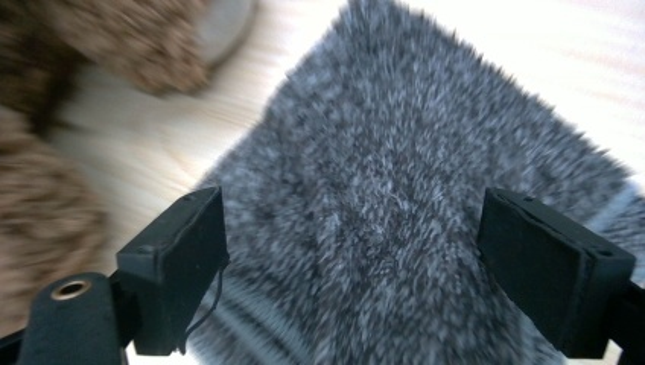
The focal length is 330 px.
real distance point (522, 64) to point (516, 93) = 3.2 cm
farthest of point (516, 93) and point (444, 215) = point (516, 93)
sensor-to-point (463, 190) distance = 10.3 cm
camera range to point (638, 136) = 14.0 cm
